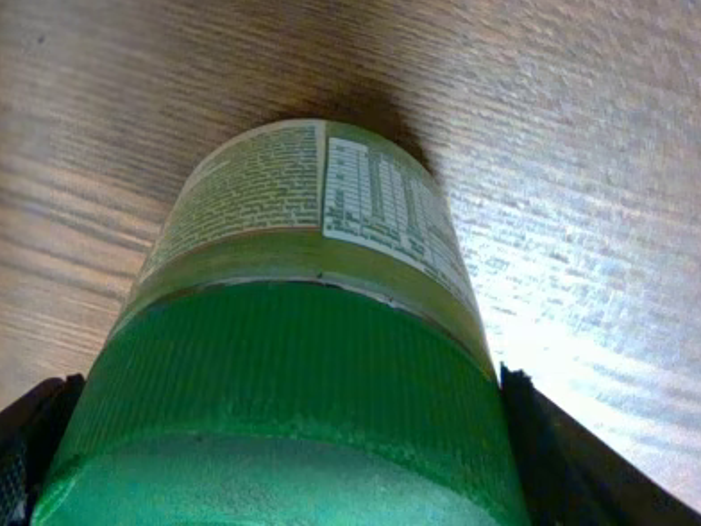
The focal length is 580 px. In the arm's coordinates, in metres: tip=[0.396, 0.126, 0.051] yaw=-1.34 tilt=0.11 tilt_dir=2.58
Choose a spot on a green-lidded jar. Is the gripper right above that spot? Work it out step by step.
Green-lidded jar: pixel (288, 403)
Spot straight below the gripper: (294, 226)
Error right in the image ≈ 0.003 m
Error up in the image ≈ 0.028 m (as if seen from straight overhead; perspective puts the point's pixel below the landing spot)
Image right, in the arm's axes = (cos(yaw), sin(yaw)) = (cos(-1.34), sin(-1.34)) = (0.229, -0.973)
Image up, in the arm's axes = (-sin(yaw), cos(yaw)) = (0.973, 0.229)
Move = error right * image right + error up * image up = 0.003 * (0.229, -0.973) + 0.028 * (0.973, 0.229) = (0.028, 0.003) m
Goal = tip + move = (0.396, 0.126) + (0.028, 0.003) = (0.424, 0.129) m
Distance to move = sqrt(0.028^2 + 0.003^2) = 0.028 m
Lined up (within 0.02 m)? 0.028 >= 0.02, so no
